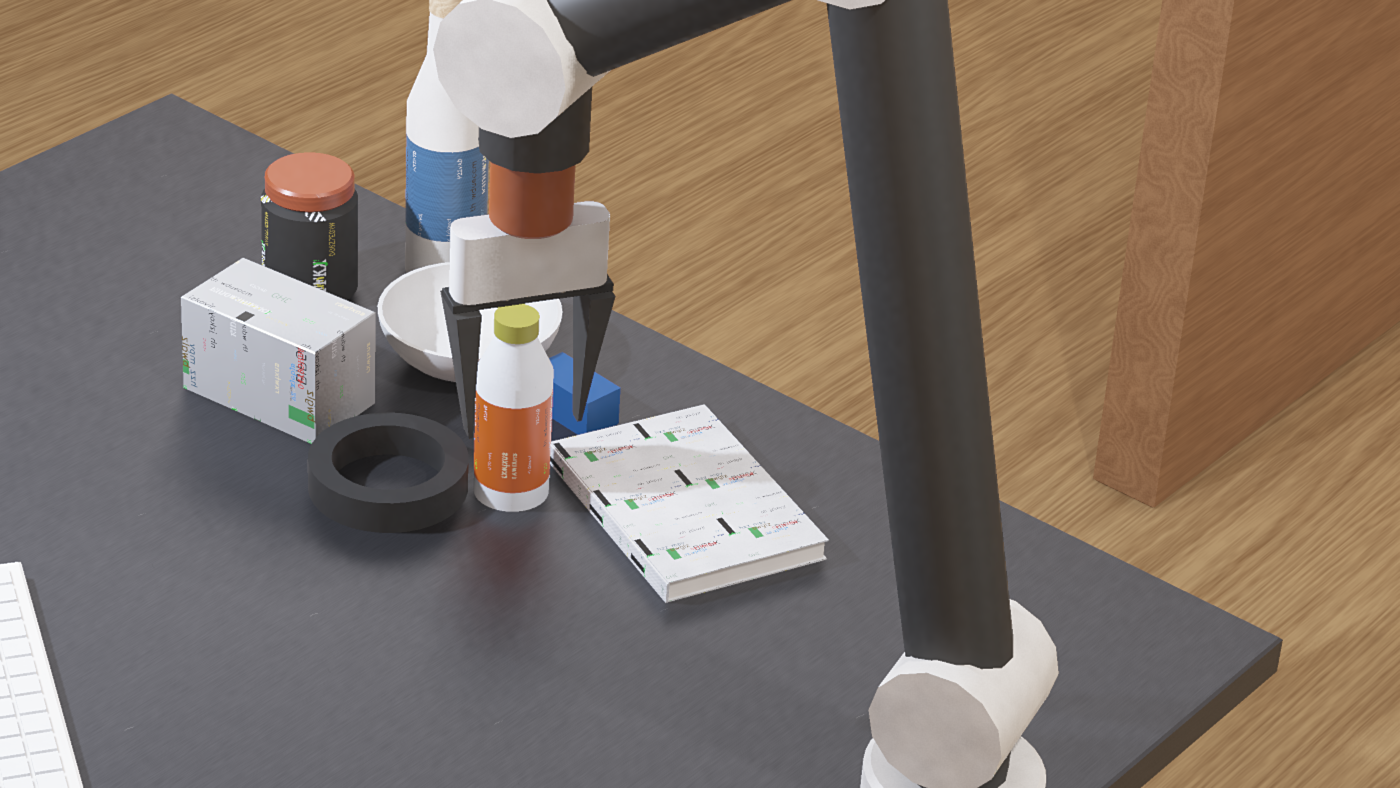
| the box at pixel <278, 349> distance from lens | 2.34 metres. |
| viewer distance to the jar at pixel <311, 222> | 2.45 metres. |
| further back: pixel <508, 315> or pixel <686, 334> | Pixel <686, 334>. |
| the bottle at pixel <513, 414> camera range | 2.26 metres. |
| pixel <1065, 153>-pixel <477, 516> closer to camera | Pixel <477, 516>. |
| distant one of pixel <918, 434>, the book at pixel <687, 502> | The book at pixel <687, 502>. |
